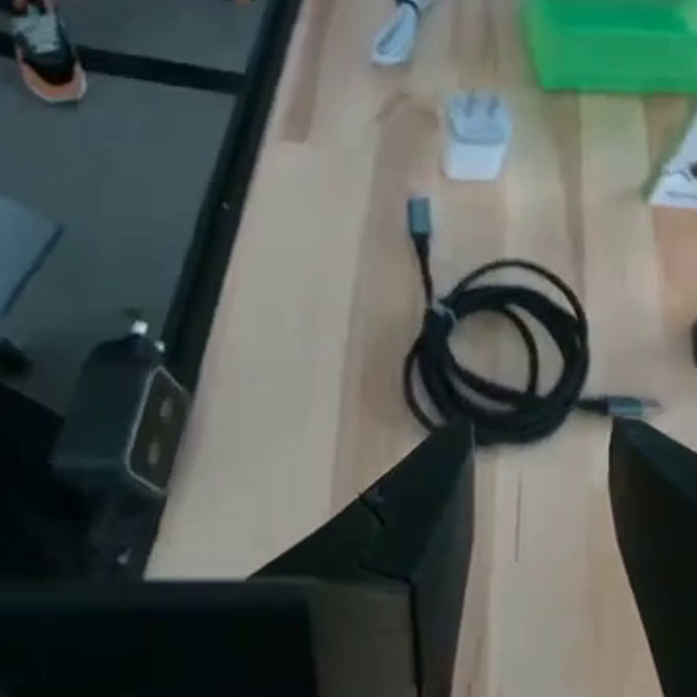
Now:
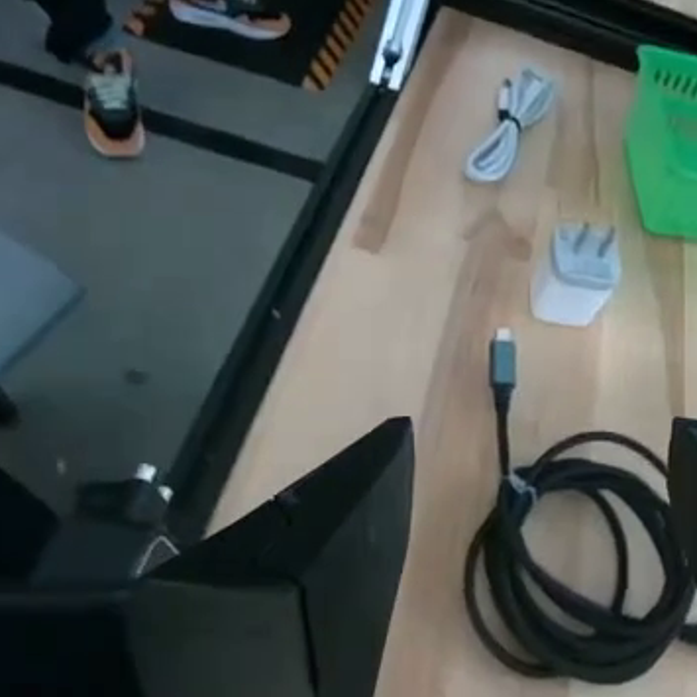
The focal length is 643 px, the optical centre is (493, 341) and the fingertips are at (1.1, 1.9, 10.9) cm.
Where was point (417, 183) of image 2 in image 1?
[329, 77]
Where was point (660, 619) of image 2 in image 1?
[559, 391]
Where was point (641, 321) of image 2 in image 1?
[540, 167]
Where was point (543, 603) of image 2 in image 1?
[469, 393]
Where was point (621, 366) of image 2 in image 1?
[524, 206]
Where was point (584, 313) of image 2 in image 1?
[490, 168]
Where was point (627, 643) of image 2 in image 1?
[536, 411]
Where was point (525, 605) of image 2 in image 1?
[454, 395]
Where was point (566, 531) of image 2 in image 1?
[485, 341]
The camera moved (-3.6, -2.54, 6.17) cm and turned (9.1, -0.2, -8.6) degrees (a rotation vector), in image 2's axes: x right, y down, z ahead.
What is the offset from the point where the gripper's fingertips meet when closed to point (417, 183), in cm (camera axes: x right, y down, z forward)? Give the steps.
Same point in image 1: (329, 77)
Lens distortion: small
Corrected for the turn = (329, 77) rotated by (-9.1, 0.2, 8.6) degrees = (372, 170)
Disparity in x = 372 - 417 = -45 px
Pixels from centre = 372 - 493 = -121 px
Depth = (focal length · move right - pixels from centre · move ahead) / disparity = (643 · (-3.6) - (-121) · 6.17) / (-45) = (-2314.8 - (-746.57)) / (-45) = -1568.23 / (-45) = 34.8 cm
Right of the camera = (x - centre x) · depth / focal length = (417 - 493) · 34.8 / 643 = -4.1 cm
Down from the camera = (y - centre y) · depth / focal length = (183 - 341) · 34.8 / 643 = -8.6 cm
Offset = (right, down, depth) - fingertips = (-4.1, -8.6, 34.8) - (1.1, 1.9, 10.9) = (-5.2, -10.5, 23.9) cm
Between the fingers? no
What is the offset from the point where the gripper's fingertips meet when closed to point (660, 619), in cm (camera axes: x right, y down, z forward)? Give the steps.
Same point in image 1: (559, 391)
Lens distortion: small
Corrected for the turn = (559, 391) rotated by (-9.1, 0.2, 8.6) degrees = (547, 505)
Disparity in y = 505 - 619 = -114 px
Pixels from centre = 505 - 341 = 164 px
Depth = (focal length · move down - pixels from centre · move ahead) / disparity = (643 · (-2.54) - 164 · 6.17) / (-114) = (-1633.22 - 1011.88) / (-114) = -2645.1 / (-114) = 23.2 cm
Right of the camera = (x - centre x) · depth / focal length = (660 - 493) · 23.2 / 643 = 6.0 cm
Down from the camera = (y - centre y) · depth / focal length = (619 - 341) · 23.2 / 643 = 10.0 cm
Offset = (right, down, depth) - fingertips = (6.0, 10.0, 23.2) - (1.1, 1.9, 10.9) = (4.9, 8.1, 12.3) cm
Between the fingers? no
